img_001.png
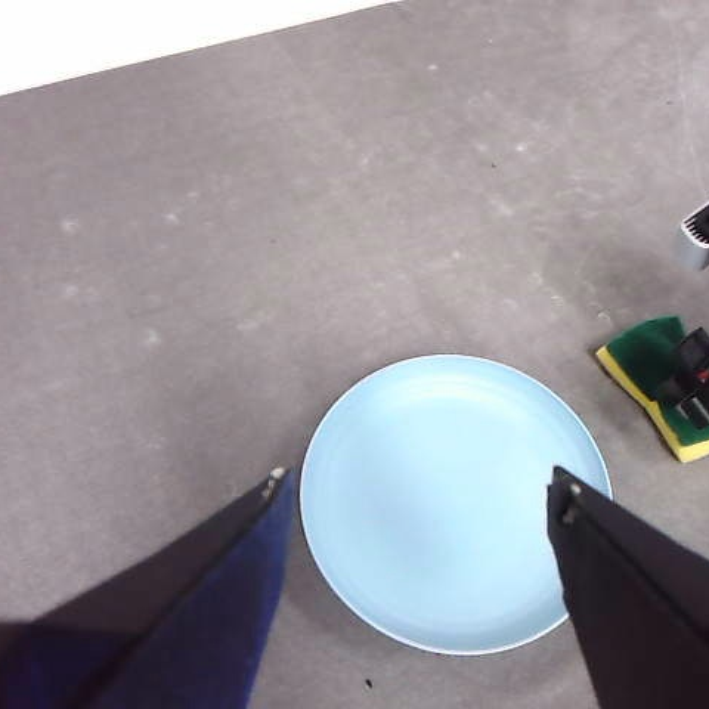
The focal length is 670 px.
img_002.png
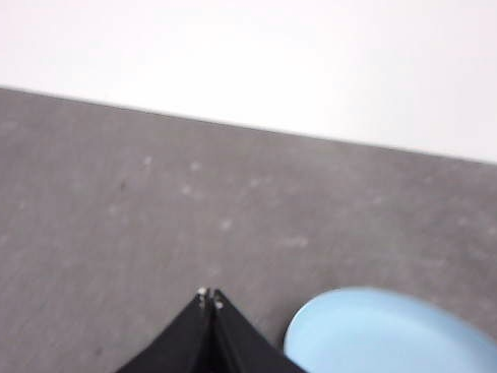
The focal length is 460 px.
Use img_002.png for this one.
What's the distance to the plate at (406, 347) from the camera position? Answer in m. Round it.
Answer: ~0.39 meters.
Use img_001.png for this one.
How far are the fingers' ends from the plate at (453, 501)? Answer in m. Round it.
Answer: ~0.32 meters.
